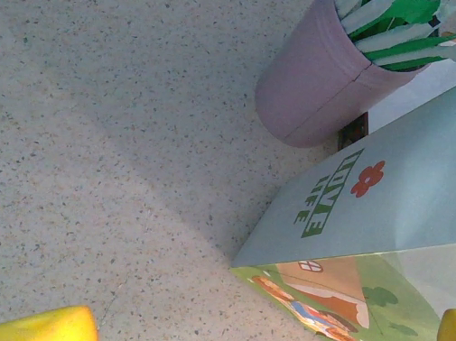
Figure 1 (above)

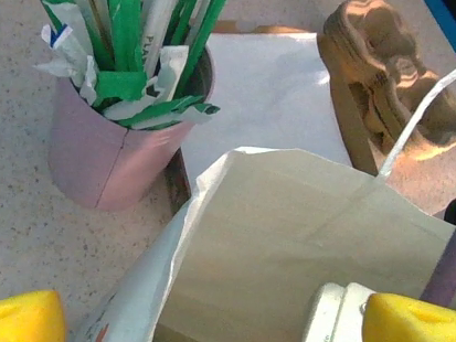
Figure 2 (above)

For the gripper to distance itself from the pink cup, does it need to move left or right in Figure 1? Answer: left
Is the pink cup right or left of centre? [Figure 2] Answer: left
